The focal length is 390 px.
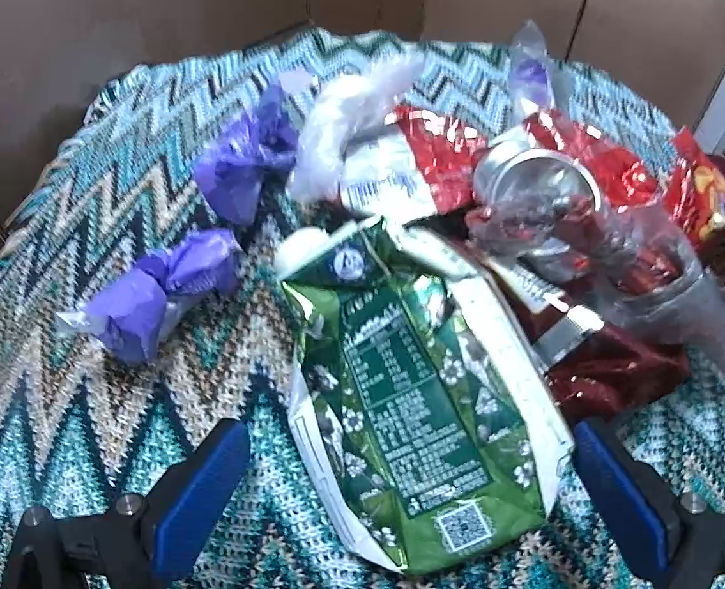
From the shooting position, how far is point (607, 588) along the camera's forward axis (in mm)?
92

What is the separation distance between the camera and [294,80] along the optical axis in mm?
180

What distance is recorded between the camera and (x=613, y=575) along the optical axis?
0.10m

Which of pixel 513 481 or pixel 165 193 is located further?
pixel 165 193

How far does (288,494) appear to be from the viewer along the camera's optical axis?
120mm

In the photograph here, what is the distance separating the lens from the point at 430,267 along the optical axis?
0.416 feet

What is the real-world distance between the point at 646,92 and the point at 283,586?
1.28 metres

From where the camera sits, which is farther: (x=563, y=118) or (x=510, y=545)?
(x=563, y=118)

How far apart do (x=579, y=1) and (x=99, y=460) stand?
123.7cm

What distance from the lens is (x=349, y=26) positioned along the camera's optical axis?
0.68 metres

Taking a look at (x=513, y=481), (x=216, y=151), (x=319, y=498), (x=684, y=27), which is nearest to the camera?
(x=513, y=481)

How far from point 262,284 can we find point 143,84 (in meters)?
0.30

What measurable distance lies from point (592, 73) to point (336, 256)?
0.45 metres

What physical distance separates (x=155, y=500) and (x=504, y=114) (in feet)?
1.04

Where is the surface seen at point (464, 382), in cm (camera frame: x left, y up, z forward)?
(-2.9, -2.6, 11.0)

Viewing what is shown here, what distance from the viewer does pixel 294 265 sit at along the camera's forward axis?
0.434ft

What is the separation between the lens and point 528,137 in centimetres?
16.9

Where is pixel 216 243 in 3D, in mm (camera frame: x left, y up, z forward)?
(58, 20, 147)

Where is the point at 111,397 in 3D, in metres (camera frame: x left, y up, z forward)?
(0.106, -0.041, 0.135)

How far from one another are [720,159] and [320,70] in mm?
887

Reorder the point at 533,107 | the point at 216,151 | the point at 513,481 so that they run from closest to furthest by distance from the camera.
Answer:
the point at 513,481 < the point at 216,151 < the point at 533,107

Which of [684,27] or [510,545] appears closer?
[510,545]

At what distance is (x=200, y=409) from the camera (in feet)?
0.45
